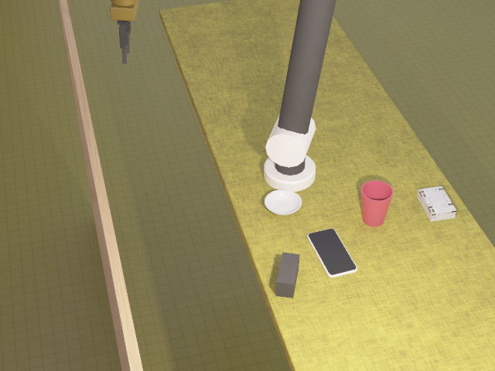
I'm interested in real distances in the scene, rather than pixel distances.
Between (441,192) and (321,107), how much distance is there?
1.594 feet

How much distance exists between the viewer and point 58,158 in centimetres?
365.6

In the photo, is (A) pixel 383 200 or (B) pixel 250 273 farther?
(B) pixel 250 273

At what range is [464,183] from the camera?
352.0 cm

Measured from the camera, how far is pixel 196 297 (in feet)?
9.938

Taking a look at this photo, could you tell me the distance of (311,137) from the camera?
2048 mm

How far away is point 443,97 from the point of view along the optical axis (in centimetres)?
401.4

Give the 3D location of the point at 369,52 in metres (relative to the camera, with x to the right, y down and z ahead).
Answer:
(0.637, -0.693, 4.323)

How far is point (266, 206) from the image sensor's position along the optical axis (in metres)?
2.015

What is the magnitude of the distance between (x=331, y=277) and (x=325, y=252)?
0.074m

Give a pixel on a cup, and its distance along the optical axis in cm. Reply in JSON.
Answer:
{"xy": [375, 202], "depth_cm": 192.6}

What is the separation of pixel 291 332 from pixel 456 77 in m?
2.718

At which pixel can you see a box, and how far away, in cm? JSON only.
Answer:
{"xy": [436, 203], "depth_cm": 201.5}

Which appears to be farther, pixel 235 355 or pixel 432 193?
pixel 235 355

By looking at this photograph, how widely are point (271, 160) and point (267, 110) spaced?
27.5 cm

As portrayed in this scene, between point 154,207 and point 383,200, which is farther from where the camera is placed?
point 154,207

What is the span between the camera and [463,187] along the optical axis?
3.501m

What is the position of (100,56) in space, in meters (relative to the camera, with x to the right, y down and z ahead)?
(-0.761, -0.669, 4.298)

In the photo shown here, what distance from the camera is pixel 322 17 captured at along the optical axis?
1783 millimetres
